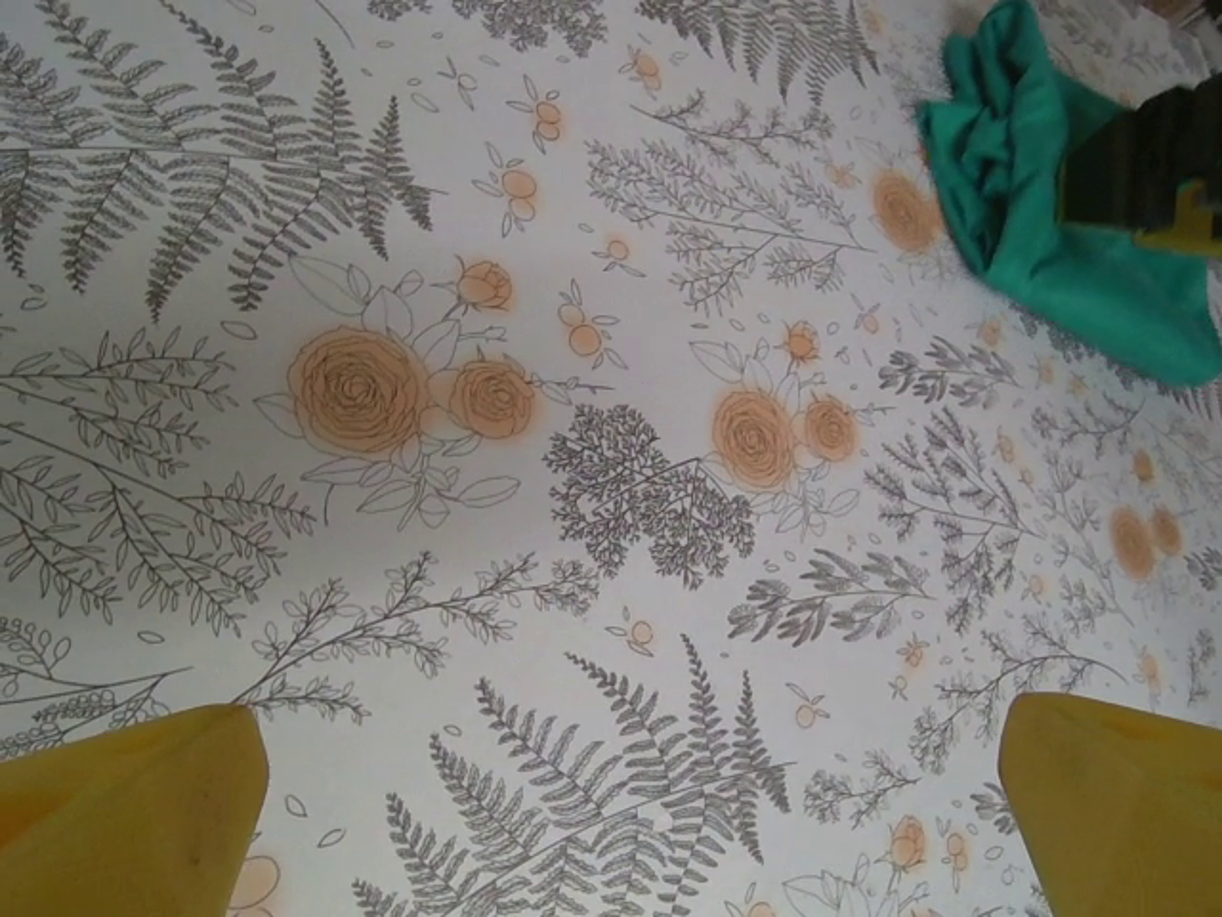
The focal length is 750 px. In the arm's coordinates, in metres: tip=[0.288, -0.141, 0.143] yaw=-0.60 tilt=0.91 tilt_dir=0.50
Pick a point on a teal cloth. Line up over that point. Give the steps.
Teal cloth: at (1135, 300)
Where the gripper would land: (394, 725)
Error right in the picture ≈ 0.382 m
Error up in the picture ≈ 0.216 m
Picture right, in the arm's axes = (cos(yaw), sin(yaw)) = (cos(-0.60), sin(-0.60)) = (0.825, -0.565)
Picture up, in the arm's axes = (-sin(yaw), cos(yaw)) = (0.565, 0.825)
Move = error right × picture right + error up × picture up = 0.382 × (0.825, -0.565) + 0.216 × (0.565, 0.825) = (0.437, -0.038) m
New position = tip + move = (0.288, -0.141) + (0.437, -0.038) = (0.725, -0.179) m
Distance to move = √(0.437² + (-0.038)²) = 0.439 m
Already lined up (within 0.02 m)? 0.439 ≥ 0.02, so no
